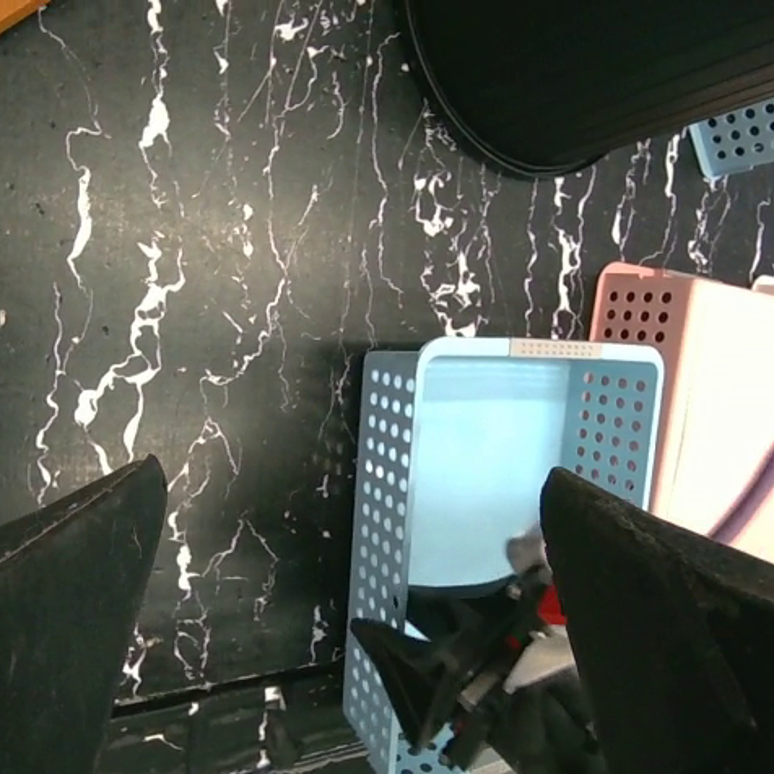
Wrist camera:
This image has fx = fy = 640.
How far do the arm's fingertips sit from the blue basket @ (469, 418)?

13.4 inches in a straight line.

